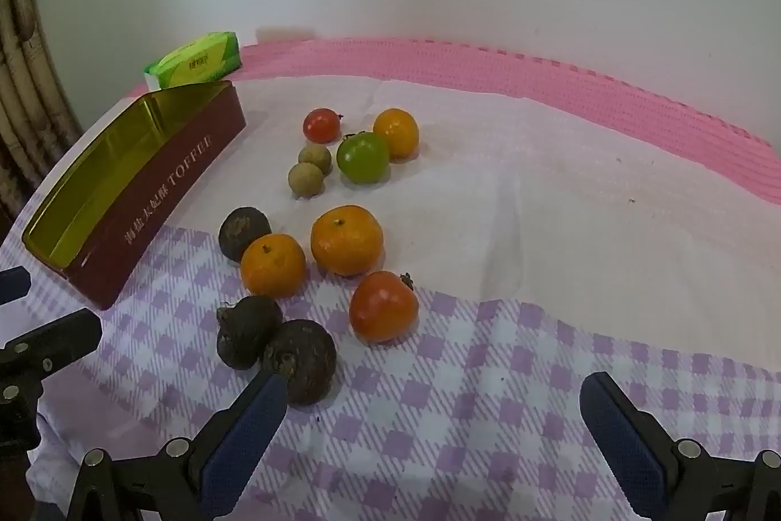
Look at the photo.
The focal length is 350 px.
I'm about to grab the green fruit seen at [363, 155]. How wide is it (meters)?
approx. 0.036 m

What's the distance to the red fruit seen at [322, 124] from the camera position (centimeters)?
approx. 25.5 cm

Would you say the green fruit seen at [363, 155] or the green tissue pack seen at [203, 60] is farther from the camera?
the green tissue pack

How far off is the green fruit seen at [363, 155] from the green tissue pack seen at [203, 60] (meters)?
approx. 0.363 m

